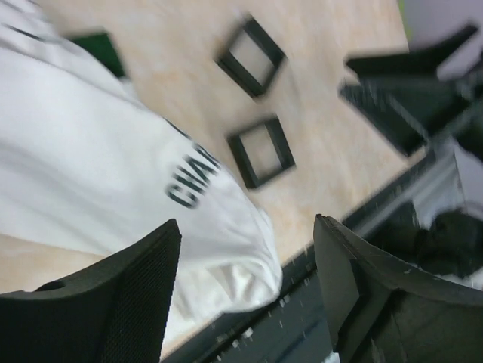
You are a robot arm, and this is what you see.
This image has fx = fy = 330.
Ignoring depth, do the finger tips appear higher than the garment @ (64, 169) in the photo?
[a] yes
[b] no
b
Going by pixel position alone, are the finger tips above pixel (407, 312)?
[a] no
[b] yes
b
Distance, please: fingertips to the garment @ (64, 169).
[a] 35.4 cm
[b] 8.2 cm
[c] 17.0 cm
c
